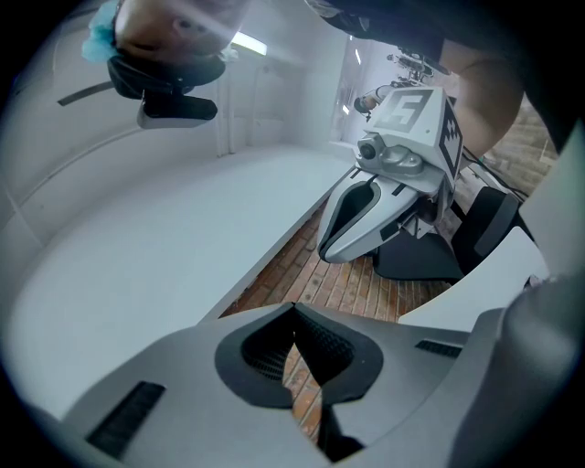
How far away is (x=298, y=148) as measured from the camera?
2358 mm

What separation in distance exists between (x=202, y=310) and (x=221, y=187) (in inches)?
31.55

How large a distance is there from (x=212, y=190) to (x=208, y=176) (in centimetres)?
28.0

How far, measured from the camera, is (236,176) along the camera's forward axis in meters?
1.038

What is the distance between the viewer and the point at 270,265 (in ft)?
2.155

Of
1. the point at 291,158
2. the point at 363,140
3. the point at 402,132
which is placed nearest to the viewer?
the point at 402,132

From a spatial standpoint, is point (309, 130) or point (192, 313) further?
point (309, 130)

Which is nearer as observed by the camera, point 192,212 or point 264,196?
point 192,212

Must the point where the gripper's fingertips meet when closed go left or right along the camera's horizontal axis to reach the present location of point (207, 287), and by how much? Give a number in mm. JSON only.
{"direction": "left", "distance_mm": 283}

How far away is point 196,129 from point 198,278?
1.859m

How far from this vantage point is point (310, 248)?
0.784m

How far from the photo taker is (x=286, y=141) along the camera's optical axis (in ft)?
8.833

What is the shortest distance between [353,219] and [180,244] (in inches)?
25.42

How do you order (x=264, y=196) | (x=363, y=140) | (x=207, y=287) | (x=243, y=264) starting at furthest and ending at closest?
(x=264, y=196), (x=243, y=264), (x=207, y=287), (x=363, y=140)

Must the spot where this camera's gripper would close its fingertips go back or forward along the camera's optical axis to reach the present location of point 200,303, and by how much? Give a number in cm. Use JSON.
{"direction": "forward", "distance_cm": 24.4}

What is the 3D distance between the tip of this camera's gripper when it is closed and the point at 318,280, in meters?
0.568

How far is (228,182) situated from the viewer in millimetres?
948

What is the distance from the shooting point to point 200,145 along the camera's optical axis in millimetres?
1385

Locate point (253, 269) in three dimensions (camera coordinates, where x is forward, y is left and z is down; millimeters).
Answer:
(504, 146, 129)

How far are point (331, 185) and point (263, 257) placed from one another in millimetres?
985

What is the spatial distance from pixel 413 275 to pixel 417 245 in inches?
10.62

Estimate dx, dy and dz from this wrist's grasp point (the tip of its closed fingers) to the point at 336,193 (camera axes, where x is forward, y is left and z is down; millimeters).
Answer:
(46, -45, -103)

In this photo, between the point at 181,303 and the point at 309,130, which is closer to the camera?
the point at 181,303

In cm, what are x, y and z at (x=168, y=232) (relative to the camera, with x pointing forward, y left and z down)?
(51.9, 57.7, -1.2)

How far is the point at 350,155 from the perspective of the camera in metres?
2.503

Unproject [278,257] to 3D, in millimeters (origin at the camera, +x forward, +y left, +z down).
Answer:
(702, 71, 114)

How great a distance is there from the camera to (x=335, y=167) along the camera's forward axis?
173.6 cm
